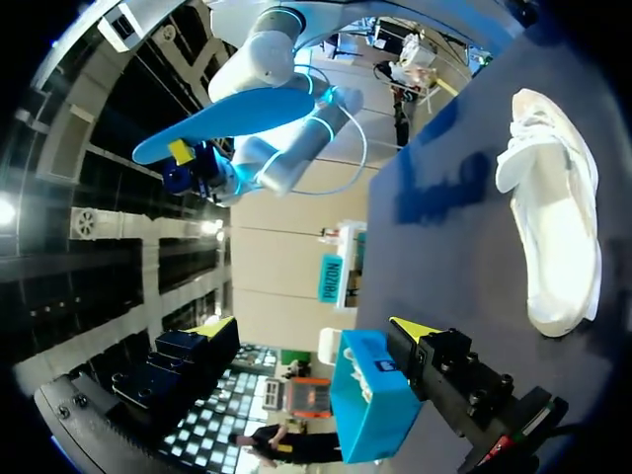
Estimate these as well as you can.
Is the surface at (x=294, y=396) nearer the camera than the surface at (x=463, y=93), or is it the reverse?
the surface at (x=463, y=93)
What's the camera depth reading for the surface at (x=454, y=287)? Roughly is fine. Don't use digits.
thirteen inches
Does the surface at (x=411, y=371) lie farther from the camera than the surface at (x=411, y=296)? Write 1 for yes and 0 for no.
0
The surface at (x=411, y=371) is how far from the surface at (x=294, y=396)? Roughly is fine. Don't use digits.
one hundred fifty inches
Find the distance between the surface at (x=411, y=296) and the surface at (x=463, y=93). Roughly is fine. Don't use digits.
twenty-one inches
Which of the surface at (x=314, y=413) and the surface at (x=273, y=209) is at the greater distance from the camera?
the surface at (x=314, y=413)
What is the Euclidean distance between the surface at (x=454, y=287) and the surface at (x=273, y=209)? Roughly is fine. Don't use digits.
seventy-nine inches
